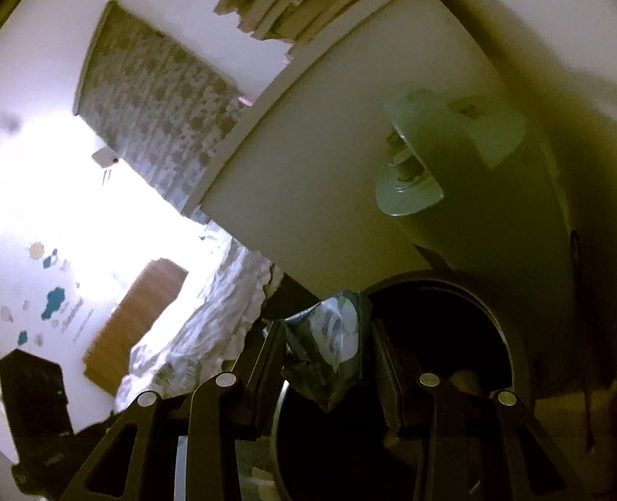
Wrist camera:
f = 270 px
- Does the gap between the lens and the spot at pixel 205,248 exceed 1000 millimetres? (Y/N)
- Y.
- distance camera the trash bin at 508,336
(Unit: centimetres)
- 13.3 centimetres.
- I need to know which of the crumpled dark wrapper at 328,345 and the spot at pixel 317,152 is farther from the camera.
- The spot at pixel 317,152.
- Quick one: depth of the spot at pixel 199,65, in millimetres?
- 1328 millimetres.
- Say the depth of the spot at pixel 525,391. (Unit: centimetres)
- 10.0 centimetres.
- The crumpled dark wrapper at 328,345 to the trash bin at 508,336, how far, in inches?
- 4.9 inches.
